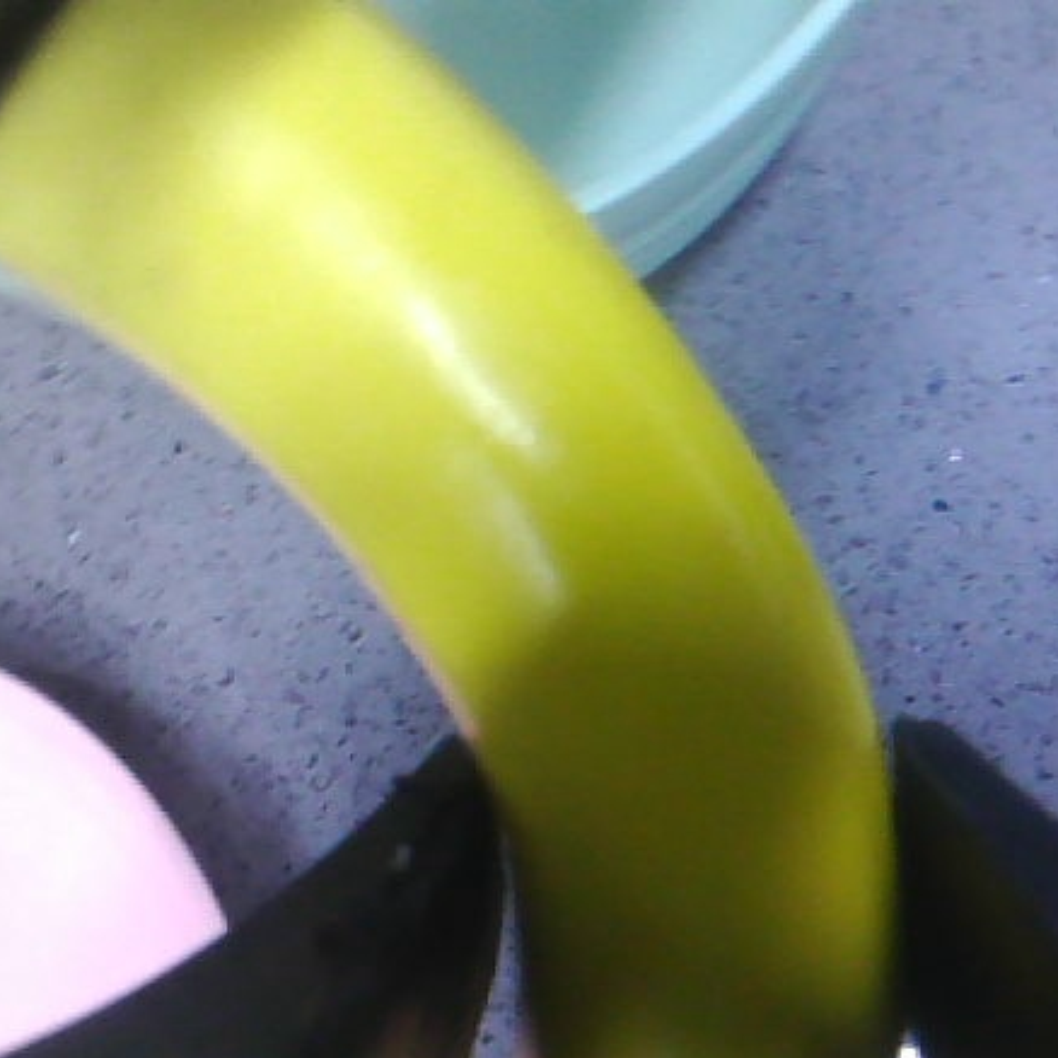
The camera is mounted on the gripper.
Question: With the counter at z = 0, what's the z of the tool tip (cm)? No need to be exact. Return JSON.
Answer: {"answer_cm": 11}

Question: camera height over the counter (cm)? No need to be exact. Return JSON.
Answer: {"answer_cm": 23}

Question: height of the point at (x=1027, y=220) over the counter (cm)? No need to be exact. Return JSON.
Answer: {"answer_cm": 0}

